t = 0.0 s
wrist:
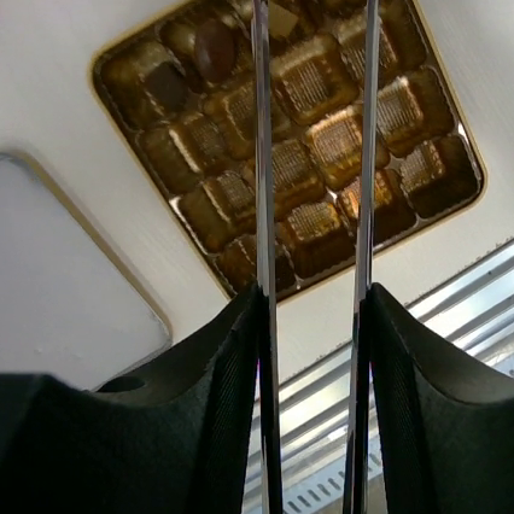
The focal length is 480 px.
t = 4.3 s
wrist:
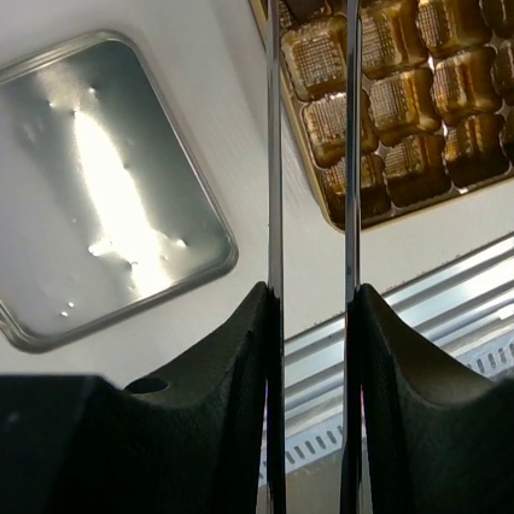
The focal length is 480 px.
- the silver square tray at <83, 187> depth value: 33 cm.
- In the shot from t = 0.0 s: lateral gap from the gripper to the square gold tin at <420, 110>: Right: 7 cm.
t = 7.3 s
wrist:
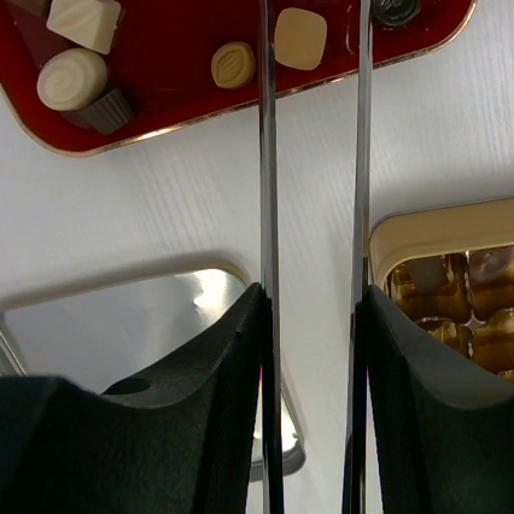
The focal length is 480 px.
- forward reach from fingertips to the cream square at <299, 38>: 14 cm.
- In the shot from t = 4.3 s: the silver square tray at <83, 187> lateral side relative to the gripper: Left.
